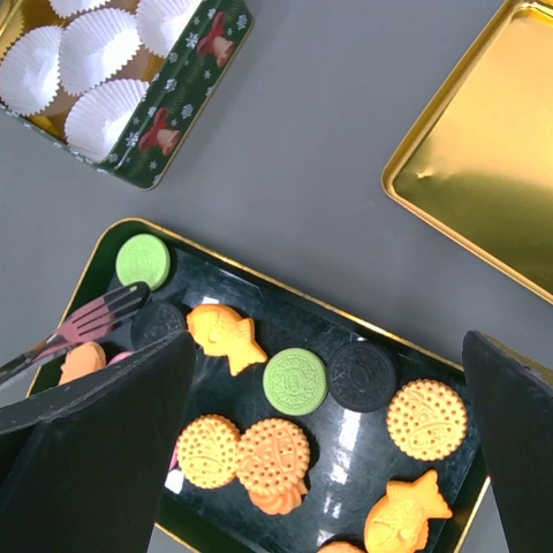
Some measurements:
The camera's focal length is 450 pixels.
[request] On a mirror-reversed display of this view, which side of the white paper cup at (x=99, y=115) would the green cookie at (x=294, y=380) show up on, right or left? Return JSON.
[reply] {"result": "left"}
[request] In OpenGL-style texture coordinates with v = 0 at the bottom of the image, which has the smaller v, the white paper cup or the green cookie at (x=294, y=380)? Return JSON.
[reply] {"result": "the green cookie"}
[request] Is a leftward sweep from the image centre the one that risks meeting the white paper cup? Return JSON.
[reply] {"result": "yes"}
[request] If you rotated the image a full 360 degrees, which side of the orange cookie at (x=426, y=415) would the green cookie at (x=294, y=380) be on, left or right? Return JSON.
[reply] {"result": "left"}
